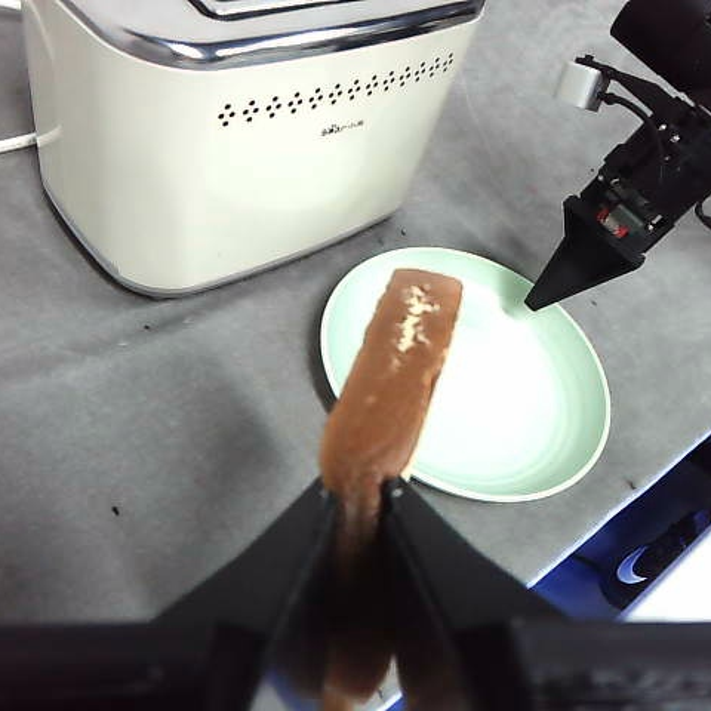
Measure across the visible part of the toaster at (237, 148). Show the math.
True span ~ 24.6 cm
Opposite edges: (37, 148), (424, 148)
Span in the image = 424 - 37 = 387 px
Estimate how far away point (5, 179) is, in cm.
46.1
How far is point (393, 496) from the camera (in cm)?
11.6
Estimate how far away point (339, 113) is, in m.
0.374
